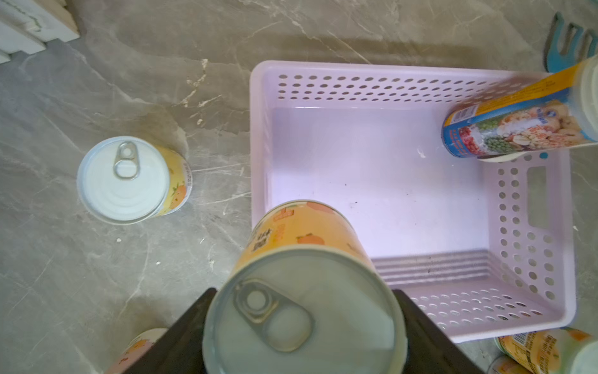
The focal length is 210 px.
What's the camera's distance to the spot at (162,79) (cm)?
25.4 centimetres
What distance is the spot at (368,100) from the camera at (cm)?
26.2 centimetres
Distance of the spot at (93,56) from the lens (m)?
0.243 metres
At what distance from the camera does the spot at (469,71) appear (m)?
0.214 metres
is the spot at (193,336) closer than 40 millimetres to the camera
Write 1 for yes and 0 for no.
0
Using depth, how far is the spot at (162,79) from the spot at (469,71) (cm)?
34.1 centimetres
